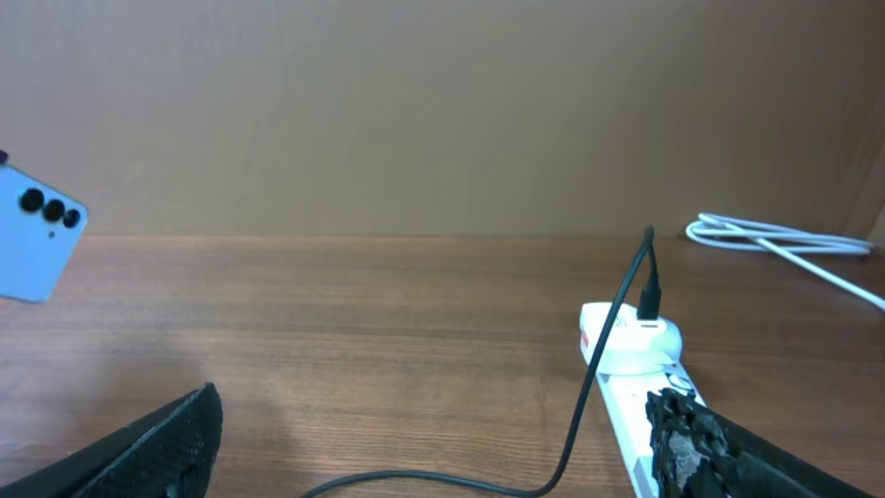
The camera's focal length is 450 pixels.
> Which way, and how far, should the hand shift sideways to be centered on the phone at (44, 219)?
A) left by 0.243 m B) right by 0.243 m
A
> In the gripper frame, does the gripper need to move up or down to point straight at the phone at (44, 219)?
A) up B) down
B
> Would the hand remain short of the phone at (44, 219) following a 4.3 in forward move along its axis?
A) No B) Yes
B
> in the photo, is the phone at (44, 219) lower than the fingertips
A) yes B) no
B
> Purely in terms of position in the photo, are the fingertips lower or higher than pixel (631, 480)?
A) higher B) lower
A
